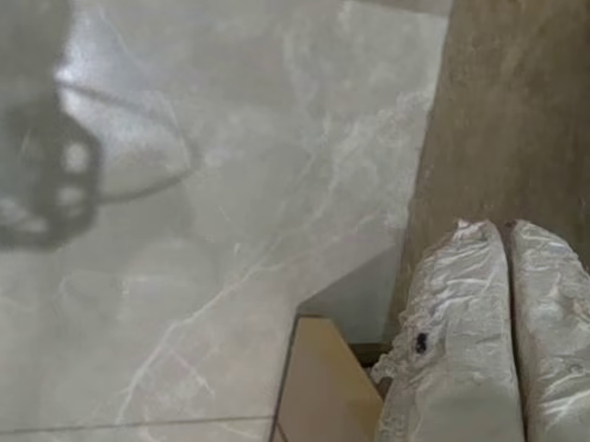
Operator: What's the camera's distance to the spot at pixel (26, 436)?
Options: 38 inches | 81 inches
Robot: 38 inches
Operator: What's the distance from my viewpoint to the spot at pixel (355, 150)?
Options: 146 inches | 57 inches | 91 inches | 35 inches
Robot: 35 inches
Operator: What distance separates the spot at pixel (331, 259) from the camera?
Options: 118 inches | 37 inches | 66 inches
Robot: 37 inches
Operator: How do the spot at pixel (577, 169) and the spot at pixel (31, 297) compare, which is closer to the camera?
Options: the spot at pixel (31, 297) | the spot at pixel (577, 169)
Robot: the spot at pixel (577, 169)
